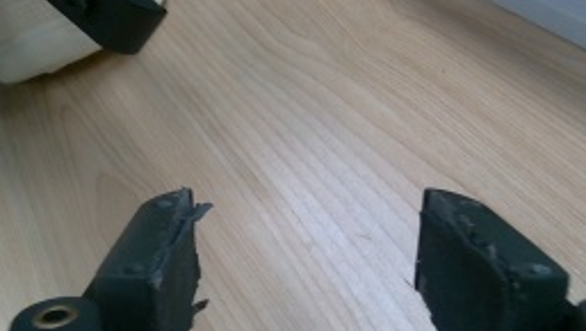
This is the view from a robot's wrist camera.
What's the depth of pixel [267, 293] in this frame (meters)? 0.191 meters.
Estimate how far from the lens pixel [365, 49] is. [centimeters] 26.2 centimeters.
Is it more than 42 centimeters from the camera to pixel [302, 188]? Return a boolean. False
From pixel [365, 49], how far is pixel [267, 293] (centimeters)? 13.9 centimeters.
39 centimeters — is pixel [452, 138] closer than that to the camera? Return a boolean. True
